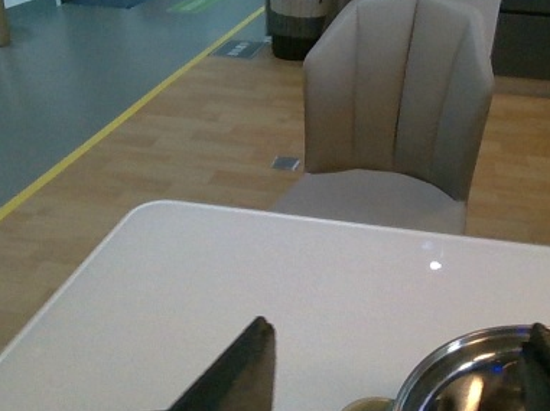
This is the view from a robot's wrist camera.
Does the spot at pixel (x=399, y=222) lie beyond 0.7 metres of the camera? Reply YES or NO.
YES
